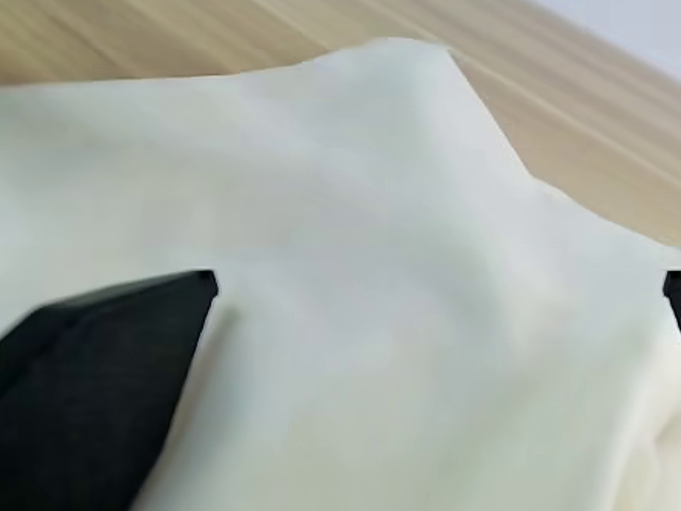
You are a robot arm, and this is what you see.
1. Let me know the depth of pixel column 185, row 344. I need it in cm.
Somewhere near 9.5 cm.
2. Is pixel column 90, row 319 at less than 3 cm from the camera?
no
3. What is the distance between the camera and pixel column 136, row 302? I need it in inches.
Its depth is about 3.1 in.
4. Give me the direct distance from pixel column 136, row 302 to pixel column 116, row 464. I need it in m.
Roughly 0.025 m.
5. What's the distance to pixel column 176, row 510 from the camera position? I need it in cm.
Close to 8.8 cm.
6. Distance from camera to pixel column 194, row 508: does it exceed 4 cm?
yes
